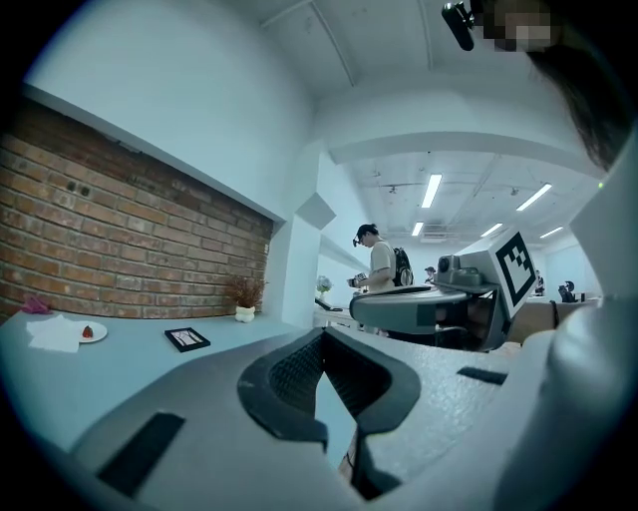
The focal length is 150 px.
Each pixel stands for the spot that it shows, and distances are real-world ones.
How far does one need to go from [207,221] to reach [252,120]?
677 mm

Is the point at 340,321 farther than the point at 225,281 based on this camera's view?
Yes

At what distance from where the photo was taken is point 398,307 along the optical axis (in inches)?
4.53

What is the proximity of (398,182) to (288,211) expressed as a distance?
2760 mm

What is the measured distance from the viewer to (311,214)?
1153 millimetres

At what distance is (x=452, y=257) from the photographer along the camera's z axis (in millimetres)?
138

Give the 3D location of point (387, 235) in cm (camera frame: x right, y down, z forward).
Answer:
(245.0, -70.4, 516.4)

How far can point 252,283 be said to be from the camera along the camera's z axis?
76.8cm

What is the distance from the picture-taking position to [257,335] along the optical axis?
59.8cm

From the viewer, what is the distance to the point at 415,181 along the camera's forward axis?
2.606 metres

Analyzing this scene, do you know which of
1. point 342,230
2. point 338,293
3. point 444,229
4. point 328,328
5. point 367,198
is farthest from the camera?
point 444,229

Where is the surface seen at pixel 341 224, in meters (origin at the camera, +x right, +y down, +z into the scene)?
(0.305, -0.427, 2.075)

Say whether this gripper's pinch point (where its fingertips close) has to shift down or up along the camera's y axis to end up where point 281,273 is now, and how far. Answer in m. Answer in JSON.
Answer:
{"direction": "down", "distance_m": 0.079}

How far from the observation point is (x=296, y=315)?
1.057 m

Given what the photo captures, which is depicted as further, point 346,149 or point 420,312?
point 346,149

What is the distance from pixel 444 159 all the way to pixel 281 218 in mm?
2957

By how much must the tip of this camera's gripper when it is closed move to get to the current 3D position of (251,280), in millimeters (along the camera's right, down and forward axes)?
(-378, 91, 662)

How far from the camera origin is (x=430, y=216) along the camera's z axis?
376.1 cm

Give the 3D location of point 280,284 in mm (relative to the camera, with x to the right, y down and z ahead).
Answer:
(-262, 205, 978)

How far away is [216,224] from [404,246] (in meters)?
5.658

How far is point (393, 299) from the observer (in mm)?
121

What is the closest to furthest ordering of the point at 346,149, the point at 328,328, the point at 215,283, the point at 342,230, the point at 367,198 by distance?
the point at 328,328
the point at 215,283
the point at 346,149
the point at 342,230
the point at 367,198

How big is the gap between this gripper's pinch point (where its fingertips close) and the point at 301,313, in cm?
109.6

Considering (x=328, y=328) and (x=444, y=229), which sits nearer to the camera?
(x=328, y=328)

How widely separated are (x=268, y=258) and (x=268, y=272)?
104 mm

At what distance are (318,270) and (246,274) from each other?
1.042 m

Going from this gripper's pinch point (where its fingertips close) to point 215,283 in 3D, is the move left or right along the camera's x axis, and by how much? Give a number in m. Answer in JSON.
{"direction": "left", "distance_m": 0.579}
